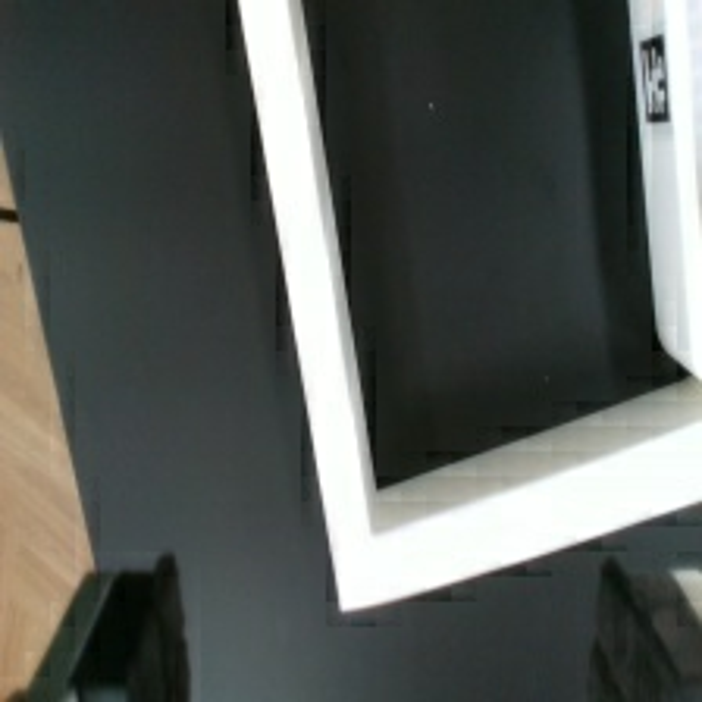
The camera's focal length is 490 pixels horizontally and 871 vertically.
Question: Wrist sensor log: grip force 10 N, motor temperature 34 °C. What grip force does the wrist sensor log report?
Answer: 10 N

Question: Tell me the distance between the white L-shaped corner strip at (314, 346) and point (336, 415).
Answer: around 0.020 m

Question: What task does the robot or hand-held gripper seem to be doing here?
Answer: Possibly assembling or handling frame parts

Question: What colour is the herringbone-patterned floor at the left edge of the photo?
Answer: Light brown

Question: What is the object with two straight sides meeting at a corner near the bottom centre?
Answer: It looks like part of a white frame or open box.

